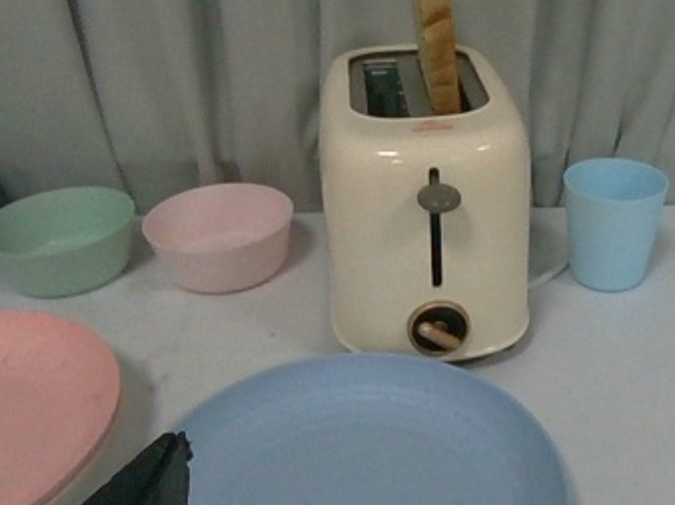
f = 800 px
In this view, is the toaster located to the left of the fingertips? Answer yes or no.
yes
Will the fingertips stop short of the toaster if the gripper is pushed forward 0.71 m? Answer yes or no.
no
